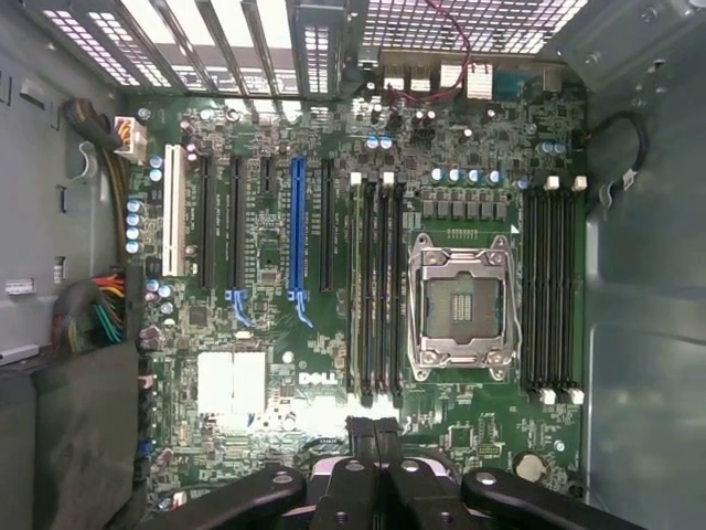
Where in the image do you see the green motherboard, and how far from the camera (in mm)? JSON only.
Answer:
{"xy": [277, 320], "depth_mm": 301}

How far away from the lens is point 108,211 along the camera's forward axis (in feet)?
0.93

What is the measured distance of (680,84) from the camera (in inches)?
9.14

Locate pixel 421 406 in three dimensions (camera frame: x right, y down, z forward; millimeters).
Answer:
(49, 97, 307)

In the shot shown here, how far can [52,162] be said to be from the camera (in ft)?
0.74

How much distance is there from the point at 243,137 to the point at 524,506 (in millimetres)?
279

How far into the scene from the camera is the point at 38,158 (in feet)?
0.71

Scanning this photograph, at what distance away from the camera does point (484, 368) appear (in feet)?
1.01

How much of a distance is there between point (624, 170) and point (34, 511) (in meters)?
0.36

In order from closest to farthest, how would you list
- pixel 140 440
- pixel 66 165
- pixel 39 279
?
pixel 39 279
pixel 66 165
pixel 140 440

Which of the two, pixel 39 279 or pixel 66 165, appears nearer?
pixel 39 279

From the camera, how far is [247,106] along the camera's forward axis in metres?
0.30

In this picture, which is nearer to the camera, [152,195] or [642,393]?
[642,393]

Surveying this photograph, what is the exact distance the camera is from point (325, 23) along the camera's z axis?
207mm

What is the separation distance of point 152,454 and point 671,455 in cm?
31.9

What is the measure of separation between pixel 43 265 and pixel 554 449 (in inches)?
13.64

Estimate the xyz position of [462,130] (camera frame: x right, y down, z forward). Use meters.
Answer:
(0.079, -0.099, 0.309)

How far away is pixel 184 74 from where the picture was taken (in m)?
0.27
